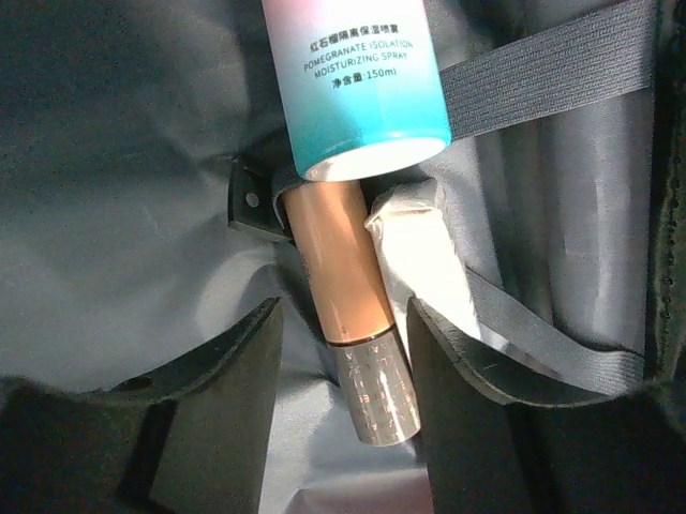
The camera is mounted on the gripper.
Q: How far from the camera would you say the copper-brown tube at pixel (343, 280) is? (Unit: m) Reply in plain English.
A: The distance from the camera to the copper-brown tube at pixel (343, 280) is 0.160 m.
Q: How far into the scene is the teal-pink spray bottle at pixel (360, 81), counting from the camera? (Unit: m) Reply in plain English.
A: From where the picture was taken, the teal-pink spray bottle at pixel (360, 81) is about 0.099 m away.
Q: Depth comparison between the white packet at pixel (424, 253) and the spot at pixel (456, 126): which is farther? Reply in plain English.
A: Ranking the white packet at pixel (424, 253) and the spot at pixel (456, 126) by depth, the farther comes out as the white packet at pixel (424, 253).
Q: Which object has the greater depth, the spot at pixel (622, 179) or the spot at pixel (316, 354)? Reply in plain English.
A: Comparing how far the spot at pixel (622, 179) and the spot at pixel (316, 354) are from the camera, the farther is the spot at pixel (316, 354).
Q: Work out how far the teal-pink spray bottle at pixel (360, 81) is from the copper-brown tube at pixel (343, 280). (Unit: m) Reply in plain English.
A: A string stretched from the teal-pink spray bottle at pixel (360, 81) to the copper-brown tube at pixel (343, 280) would measure 0.079 m.
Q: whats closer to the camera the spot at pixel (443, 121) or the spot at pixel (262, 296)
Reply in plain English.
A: Measured from the camera, the closer of the spot at pixel (443, 121) and the spot at pixel (262, 296) is the spot at pixel (443, 121).
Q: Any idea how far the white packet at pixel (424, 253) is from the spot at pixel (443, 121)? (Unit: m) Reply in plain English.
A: As the crow flies, the white packet at pixel (424, 253) to the spot at pixel (443, 121) is 0.052 m.
